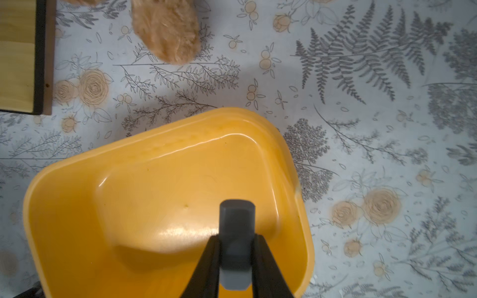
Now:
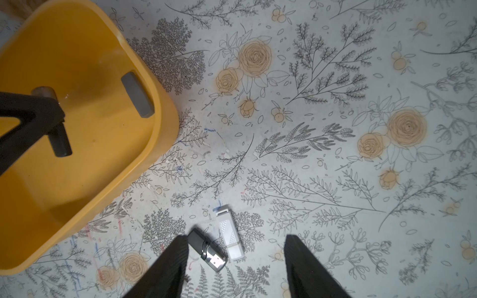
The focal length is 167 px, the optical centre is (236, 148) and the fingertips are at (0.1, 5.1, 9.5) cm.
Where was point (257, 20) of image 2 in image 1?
[401, 171]
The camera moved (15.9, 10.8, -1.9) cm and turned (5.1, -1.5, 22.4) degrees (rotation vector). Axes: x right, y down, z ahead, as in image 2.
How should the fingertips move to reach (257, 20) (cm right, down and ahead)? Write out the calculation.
In image 1: (401, 171)
Lens distortion: small
Without the rotation = (401, 171) rotated by (-5.1, 1.5, -22.4) degrees = (409, 119)
Shift in x = 409 - 257 = 152 px
Pixels from centre = 409 - 236 = 173 px
Depth = (focal length · move right - pixels from centre · move ahead) / shift = (167 · 15.9 - 173 · (-1.9)) / 152 = (2655.3 - (-328.7)) / 152 = 2984 / 152 = 19.6 cm
Right of the camera ≈ 2.5 cm
Down from the camera ≈ -14.0 cm
From the fingertips = (right, down, depth) - fingertips = (2.5, -14.0, 19.6) - (0.1, 5.1, 9.5) = (2.4, -19.1, 10.1) cm
Would the fingertips close on that exact spot? no
